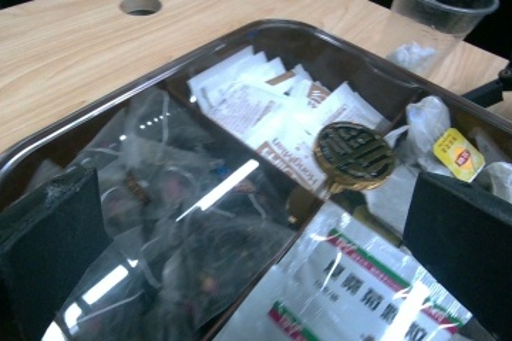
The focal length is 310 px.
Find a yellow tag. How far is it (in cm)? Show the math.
Pixel: (458, 155)
Opposite edges: (440, 137), (477, 174)
Span in the image = √((477 − 440)² + (174 − 137)²) = 52 px
Physical span ≈ 3.2 cm
Distance = focal length × physical span / span in the image = 310 × 3.2 / 52 = 19.1 cm
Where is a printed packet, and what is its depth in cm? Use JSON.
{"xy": [352, 284], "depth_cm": 13.1}
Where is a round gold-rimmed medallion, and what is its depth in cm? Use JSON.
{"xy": [353, 151], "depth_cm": 12.6}
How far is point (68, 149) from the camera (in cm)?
16.7
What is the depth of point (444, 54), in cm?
26.4
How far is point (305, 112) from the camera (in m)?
0.222
